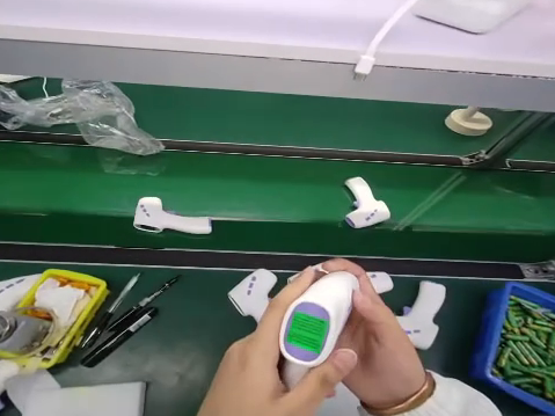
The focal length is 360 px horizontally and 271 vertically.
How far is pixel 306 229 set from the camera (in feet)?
2.277

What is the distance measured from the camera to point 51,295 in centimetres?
52.6

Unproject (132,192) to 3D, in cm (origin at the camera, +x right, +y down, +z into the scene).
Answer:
(-32.7, -4.9, 80.0)

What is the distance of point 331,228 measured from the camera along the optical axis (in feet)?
2.320

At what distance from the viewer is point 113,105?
2.671ft

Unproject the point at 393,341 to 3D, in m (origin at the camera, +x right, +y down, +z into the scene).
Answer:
(0.081, 0.123, 0.274)

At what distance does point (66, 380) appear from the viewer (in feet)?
1.734

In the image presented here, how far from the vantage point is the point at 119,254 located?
25.59 inches

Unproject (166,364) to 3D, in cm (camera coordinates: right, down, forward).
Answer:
(-15.9, 29.1, 54.2)

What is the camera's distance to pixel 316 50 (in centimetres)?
24.0

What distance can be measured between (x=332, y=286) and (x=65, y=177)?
786mm

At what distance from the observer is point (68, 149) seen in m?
0.932

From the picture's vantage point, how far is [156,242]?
0.670m
